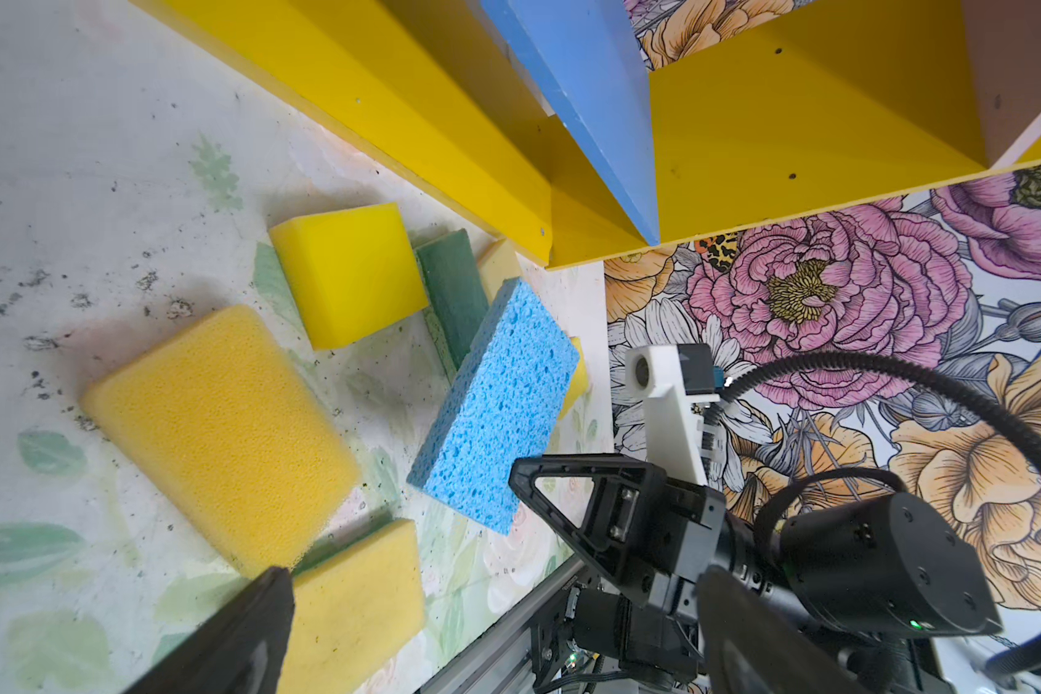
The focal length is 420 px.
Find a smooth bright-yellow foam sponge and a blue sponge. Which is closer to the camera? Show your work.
Smooth bright-yellow foam sponge: pixel (210, 409), depth: about 18.1 cm
Blue sponge: pixel (497, 414), depth: about 22.8 cm
Depths: 18.1 < 22.8
Closer: smooth bright-yellow foam sponge
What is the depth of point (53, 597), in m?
0.155
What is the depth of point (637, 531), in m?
0.236
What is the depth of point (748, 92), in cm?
43.6
